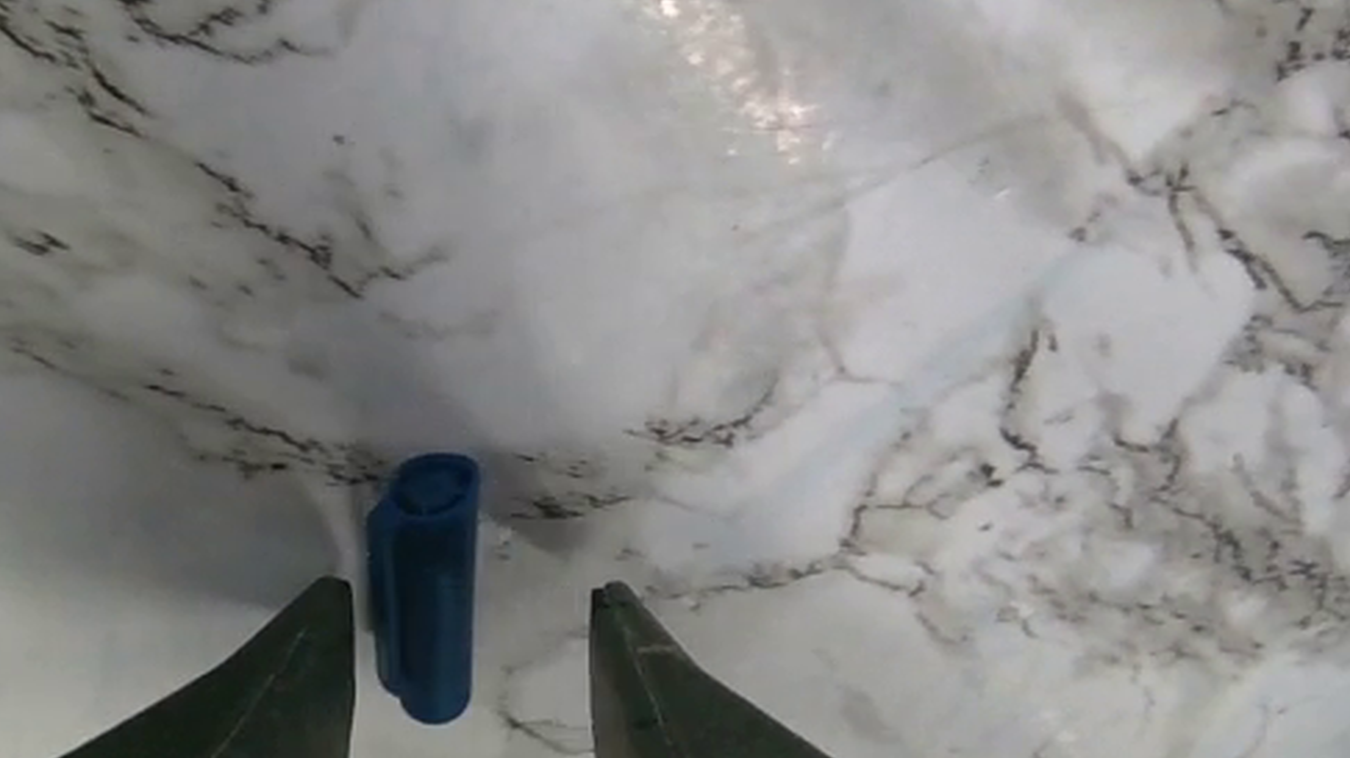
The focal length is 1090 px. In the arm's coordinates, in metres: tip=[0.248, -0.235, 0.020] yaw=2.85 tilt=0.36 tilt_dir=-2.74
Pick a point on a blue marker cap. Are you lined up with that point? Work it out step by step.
Blue marker cap: pixel (429, 515)
Going straight down, the gripper lands at: (472, 602)
Offset right in the picture ≈ -0.005 m
Offset up in the picture ≈ 0.018 m
Picture right, in the arm's axes = (cos(yaw), sin(yaw)) = (cos(2.85), sin(2.85)) = (-0.958, 0.287)
Picture up, in the arm's axes = (-sin(yaw), cos(yaw)) = (-0.287, -0.958)
Move = offset right × picture right + offset up × picture up = -0.005 × (-0.958, 0.287) + 0.018 × (-0.287, -0.958) = (0.000, -0.019) m
Goal = tip + move = (0.248, -0.235) + (0.000, -0.019) = (0.248, -0.254) m
Distance to move = √(0.000² + (-0.019)²) = 0.019 m
Lined up (within 0.02 m)? 0.019 < 0.02, so yes
